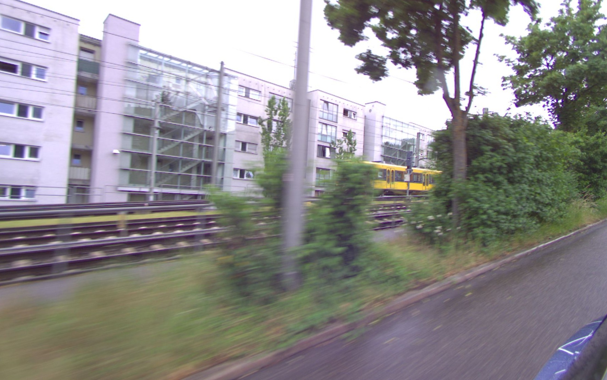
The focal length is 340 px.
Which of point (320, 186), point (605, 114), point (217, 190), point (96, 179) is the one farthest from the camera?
point (96, 179)

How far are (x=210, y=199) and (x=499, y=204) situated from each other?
6.14 metres

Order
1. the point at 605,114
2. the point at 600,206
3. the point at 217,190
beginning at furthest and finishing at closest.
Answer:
the point at 605,114 > the point at 600,206 > the point at 217,190

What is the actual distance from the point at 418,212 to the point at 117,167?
25317mm

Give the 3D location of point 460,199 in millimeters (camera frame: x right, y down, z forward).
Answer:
(3423, 199, 7543)

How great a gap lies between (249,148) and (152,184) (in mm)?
10525

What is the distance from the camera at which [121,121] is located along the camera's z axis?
26.1 meters

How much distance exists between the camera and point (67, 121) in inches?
959

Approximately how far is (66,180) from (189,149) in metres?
11.1

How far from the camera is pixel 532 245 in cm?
771

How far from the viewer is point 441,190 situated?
8.47m

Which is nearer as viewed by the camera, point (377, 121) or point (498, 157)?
point (498, 157)

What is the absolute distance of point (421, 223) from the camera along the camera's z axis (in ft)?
22.9

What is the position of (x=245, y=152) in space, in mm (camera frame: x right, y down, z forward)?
(-5920, -3701, 34448)

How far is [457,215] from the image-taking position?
7.51 meters

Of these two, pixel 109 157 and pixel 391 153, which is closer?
pixel 109 157

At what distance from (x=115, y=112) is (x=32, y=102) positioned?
5.10 m

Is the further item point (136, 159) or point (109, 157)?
point (136, 159)

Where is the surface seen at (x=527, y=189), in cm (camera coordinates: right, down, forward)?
(537, -3, 830)

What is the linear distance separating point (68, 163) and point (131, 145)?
198 inches

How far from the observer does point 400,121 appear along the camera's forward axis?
2051 inches

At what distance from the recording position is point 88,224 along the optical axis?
11.3m

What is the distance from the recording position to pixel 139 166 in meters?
30.3
